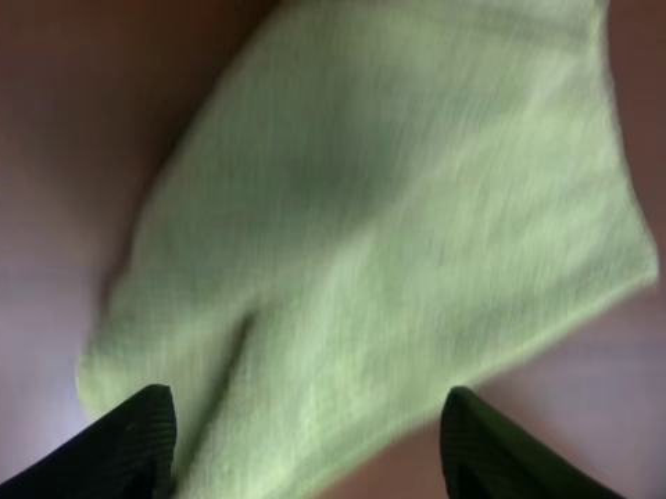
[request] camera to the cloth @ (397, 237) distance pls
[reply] 20.5 cm from the camera.
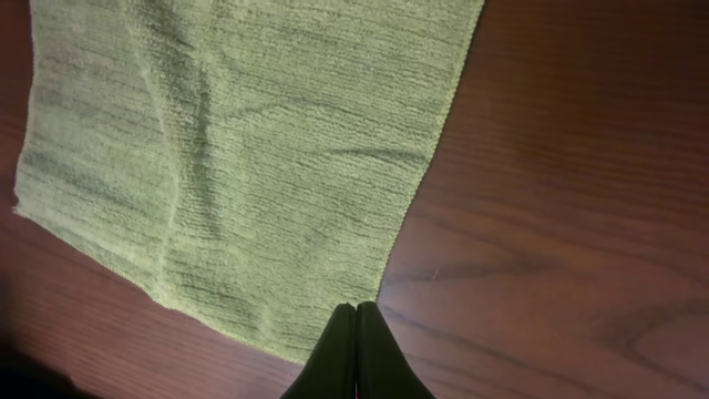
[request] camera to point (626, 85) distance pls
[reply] 17.3 cm from the camera.
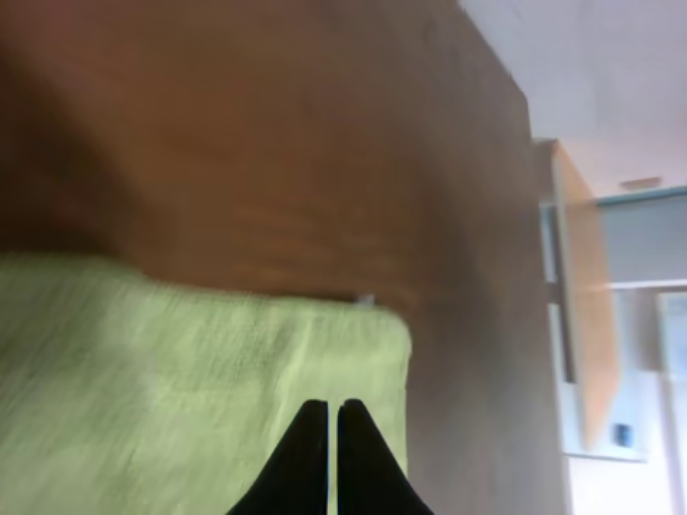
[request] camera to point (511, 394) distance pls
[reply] 64.2 cm from the camera.
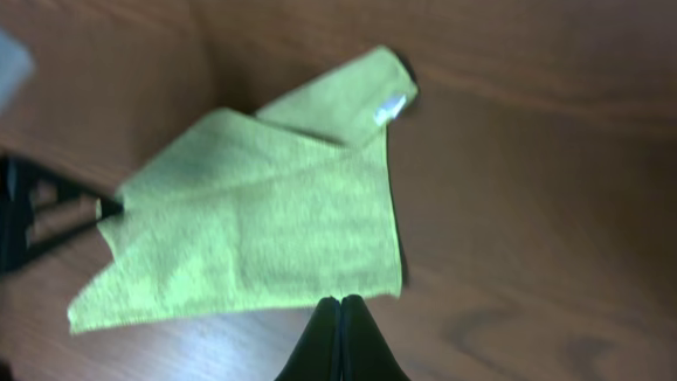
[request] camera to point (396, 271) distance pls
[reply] 33.2 cm from the camera.
